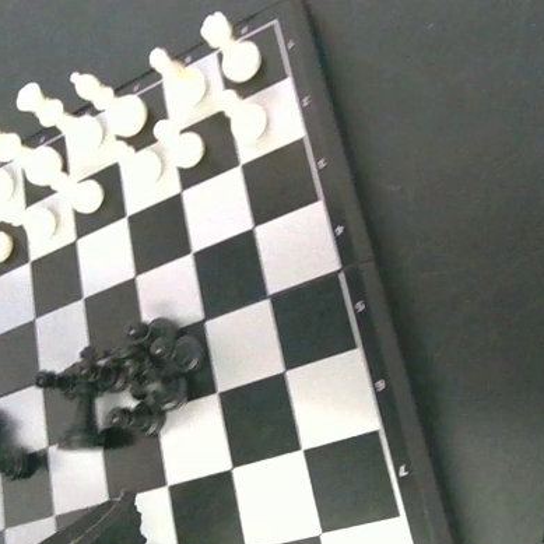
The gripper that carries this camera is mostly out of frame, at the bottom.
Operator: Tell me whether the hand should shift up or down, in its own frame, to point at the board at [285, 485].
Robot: down
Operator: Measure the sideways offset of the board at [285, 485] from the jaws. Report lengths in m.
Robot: 0.021m to the left
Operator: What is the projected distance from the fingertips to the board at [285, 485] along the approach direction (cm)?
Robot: 9.2cm
